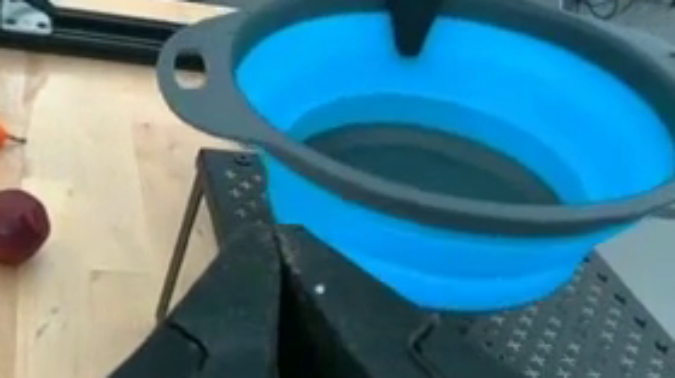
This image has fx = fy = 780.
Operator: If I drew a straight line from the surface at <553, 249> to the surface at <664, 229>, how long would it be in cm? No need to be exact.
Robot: Approximately 279 cm.
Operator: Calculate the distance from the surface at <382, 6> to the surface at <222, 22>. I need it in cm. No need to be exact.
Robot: Approximately 10 cm.
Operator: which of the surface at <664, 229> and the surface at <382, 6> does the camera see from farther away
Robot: The surface at <664, 229>.
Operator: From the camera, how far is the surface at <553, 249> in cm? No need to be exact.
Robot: Approximately 29 cm.
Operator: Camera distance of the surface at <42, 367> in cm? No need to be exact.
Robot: Approximately 44 cm.
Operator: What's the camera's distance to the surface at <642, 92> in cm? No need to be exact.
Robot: Approximately 38 cm.
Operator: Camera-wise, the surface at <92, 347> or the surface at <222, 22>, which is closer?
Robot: The surface at <222, 22>.
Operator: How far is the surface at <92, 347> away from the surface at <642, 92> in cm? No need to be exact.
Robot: Approximately 33 cm.
